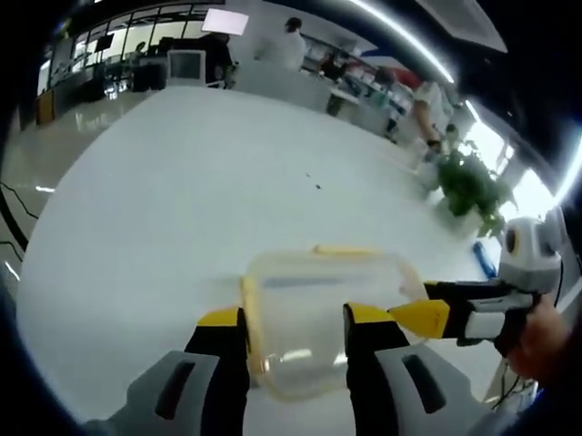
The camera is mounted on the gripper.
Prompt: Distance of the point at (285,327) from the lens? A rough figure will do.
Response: 15 centimeters.

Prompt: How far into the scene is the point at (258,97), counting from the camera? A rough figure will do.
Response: 66 centimeters.

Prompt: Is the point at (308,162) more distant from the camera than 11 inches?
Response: Yes.

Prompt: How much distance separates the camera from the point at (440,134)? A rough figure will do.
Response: 104 centimeters.

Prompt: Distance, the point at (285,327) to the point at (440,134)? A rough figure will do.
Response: 157 centimeters.

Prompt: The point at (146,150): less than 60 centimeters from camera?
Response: Yes.

